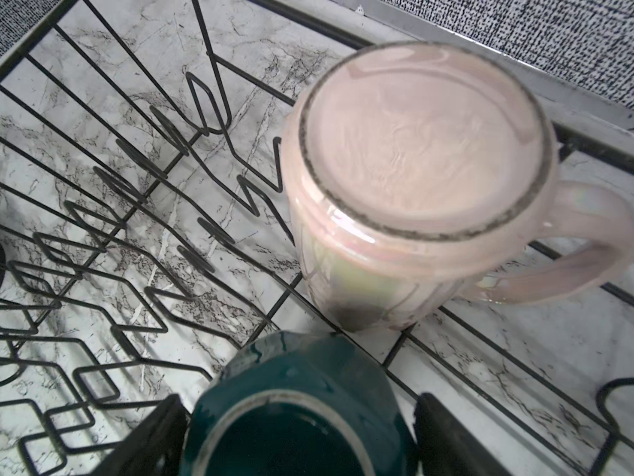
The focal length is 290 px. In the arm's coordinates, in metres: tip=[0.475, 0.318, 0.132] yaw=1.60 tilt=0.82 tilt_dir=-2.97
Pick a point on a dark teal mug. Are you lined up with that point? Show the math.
Dark teal mug: pixel (288, 447)
Spot straight below the gripper: (300, 414)
Gap right in the image ≈ 0.000 m
Gap up in the image ≈ -0.004 m
Image right, in the arm's axes = (cos(yaw), sin(yaw)) = (cos(1.60), sin(1.60)) = (-0.029, 1.000)
Image up, in the arm's axes = (-sin(yaw), cos(yaw)) = (-1.000, -0.029)
Move = gap right · image right + gap up · image up = 0.000 · (-0.029, 1.000) + (-0.004) · (-1.000, -0.029) = (0.004, 0.000) m
Target = tip + move = (0.475, 0.318) + (0.004, 0.000) = (0.479, 0.318) m
Length of the move = √(0.004² + 0.000²) = 0.004 m
Lined up (within 0.02 m)? 0.004 < 0.02, so yes
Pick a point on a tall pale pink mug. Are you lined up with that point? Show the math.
Tall pale pink mug: pixel (409, 179)
Spot straight below the gripper: (300, 414)
Gap right in the image ≈ 0.035 m
Gap up in the image ≈ 0.060 m
Image right, in the arm's axes = (cos(yaw), sin(yaw)) = (cos(1.60), sin(1.60)) = (-0.029, 1.000)
Image up, in the arm's axes = (-sin(yaw), cos(yaw)) = (-1.000, -0.029)
Move = gap right · image right + gap up · image up = 0.035 · (-0.029, 1.000) + 0.060 · (-1.000, -0.029) = (-0.061, 0.033) m
Target = tip + move = (0.475, 0.318) + (-0.061, 0.033) = (0.414, 0.351) m
Length of the move = √((-0.061)² + 0.033²) = 0.069 m
Lined up (within 0.02 m)? 0.069 ≥ 0.02, so no
